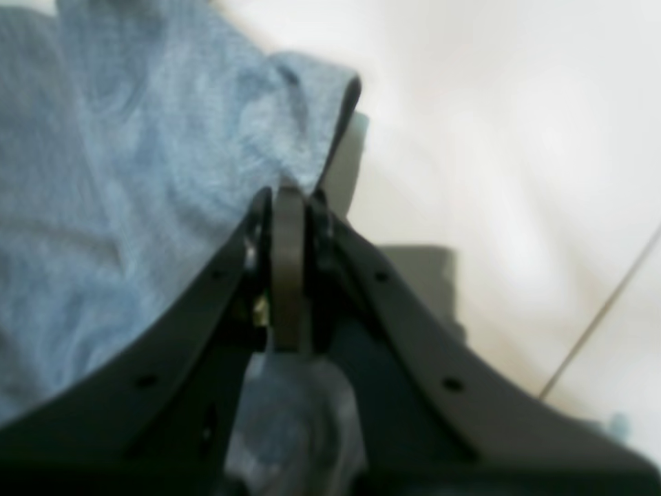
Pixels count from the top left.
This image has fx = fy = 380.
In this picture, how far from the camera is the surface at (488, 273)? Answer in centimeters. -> I'd say 12.3 cm.
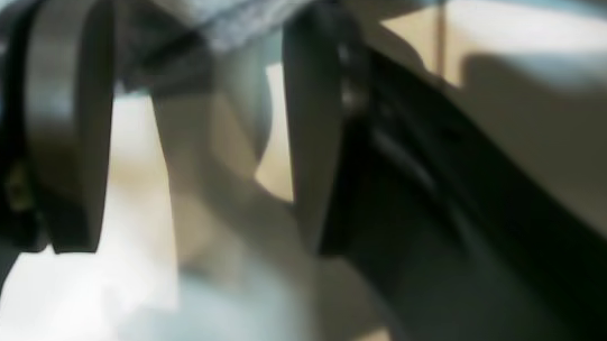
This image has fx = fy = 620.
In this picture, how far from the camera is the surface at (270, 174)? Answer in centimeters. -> I'd say 12.5 cm.
